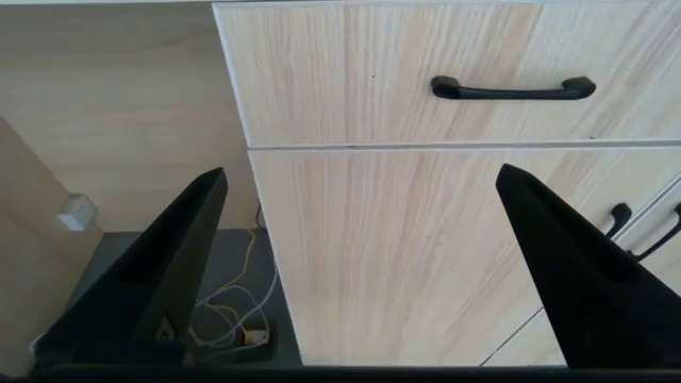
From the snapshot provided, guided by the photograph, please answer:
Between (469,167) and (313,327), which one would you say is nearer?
(469,167)

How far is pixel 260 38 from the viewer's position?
0.826 feet

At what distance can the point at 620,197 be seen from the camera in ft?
1.563

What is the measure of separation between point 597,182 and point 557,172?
72 mm

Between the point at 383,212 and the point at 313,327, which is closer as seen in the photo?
the point at 383,212

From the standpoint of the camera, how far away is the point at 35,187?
3.164 ft

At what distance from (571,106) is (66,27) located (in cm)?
89.3

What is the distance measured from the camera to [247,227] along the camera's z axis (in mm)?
1177

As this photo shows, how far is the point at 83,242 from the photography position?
114.1 cm

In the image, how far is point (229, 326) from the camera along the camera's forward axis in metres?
1.026

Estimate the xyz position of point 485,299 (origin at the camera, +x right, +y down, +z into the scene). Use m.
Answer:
(0.285, 0.204, 0.678)

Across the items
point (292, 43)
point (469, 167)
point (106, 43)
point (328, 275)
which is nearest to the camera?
point (292, 43)

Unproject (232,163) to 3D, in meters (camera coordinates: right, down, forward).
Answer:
(-0.308, -0.088, 1.030)

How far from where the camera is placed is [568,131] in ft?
1.184

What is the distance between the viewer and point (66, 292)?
3.512 feet

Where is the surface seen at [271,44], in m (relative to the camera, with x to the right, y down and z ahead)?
(-0.048, -0.109, 0.256)

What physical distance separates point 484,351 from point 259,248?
70.3 centimetres

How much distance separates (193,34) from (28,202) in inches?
26.55

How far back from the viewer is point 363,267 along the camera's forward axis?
564 millimetres

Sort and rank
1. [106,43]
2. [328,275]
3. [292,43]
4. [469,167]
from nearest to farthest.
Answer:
[292,43], [469,167], [328,275], [106,43]

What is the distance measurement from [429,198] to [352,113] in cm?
17.4

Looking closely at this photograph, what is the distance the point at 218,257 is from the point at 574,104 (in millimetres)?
1039

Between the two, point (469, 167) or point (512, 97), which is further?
point (469, 167)
